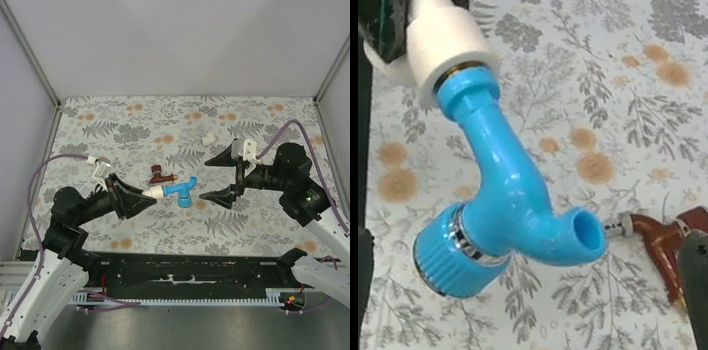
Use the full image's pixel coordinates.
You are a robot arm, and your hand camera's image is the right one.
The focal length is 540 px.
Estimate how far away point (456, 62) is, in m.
0.226
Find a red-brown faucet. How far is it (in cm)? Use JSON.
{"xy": [666, 244], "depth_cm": 49.1}
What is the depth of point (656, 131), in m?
0.599
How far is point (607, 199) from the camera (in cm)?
54.1
